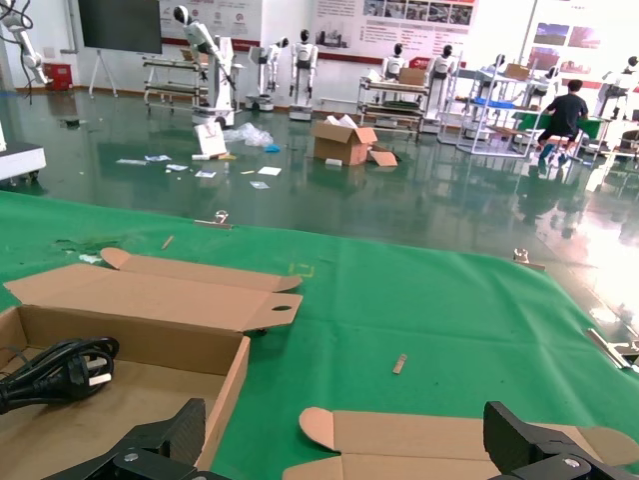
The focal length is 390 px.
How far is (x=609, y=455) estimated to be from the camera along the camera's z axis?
13.66 inches

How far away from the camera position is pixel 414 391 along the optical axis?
40.9cm

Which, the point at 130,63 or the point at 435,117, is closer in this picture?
the point at 435,117

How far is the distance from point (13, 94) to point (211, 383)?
7052 millimetres

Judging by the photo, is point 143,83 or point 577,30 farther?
point 143,83

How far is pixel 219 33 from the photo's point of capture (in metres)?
5.73

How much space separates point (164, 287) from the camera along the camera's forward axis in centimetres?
50.8

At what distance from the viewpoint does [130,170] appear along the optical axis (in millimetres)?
3390

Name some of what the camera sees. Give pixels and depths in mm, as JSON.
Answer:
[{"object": "plain lid", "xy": [449, 440], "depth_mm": 352}, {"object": "holed box", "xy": [129, 349], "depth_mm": 401}]

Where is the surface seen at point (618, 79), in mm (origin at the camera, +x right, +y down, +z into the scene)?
(3530, -1939, 4598)

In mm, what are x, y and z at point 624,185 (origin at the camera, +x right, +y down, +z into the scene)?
(3411, -644, 4354)

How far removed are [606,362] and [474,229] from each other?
2.63 m

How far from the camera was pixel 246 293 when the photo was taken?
524 millimetres

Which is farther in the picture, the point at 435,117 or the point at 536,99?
the point at 435,117

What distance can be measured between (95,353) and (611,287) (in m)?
2.73

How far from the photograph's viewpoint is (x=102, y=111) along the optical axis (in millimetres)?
5229

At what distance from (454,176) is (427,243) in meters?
1.86

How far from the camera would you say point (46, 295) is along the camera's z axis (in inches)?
16.51
